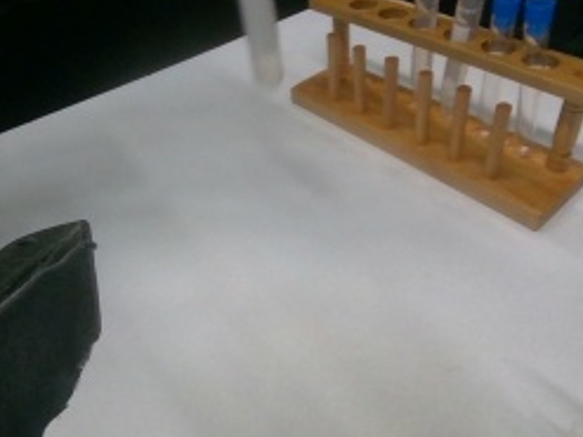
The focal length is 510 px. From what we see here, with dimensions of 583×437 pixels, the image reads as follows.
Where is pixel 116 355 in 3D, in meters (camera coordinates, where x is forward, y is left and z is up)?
(0.292, 0.099, -0.077)

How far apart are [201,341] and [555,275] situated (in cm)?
21.3

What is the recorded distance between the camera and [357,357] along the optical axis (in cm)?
27.8

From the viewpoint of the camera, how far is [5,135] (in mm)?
468

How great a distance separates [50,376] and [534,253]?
1.009ft

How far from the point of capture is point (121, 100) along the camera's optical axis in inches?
19.48

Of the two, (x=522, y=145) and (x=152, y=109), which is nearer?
(x=522, y=145)

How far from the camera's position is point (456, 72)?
1.197 ft

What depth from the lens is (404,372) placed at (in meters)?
0.269

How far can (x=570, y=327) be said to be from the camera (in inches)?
11.01

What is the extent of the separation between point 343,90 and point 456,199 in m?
0.146

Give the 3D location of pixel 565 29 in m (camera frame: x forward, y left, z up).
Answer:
(1.492, -0.807, 0.557)

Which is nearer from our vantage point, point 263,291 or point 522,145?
point 263,291

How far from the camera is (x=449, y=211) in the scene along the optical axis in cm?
35.1

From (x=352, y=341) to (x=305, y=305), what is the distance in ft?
0.118

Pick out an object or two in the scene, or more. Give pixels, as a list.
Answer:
- rack (456, 95)

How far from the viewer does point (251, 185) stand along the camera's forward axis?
38.8cm

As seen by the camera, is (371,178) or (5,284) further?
(371,178)
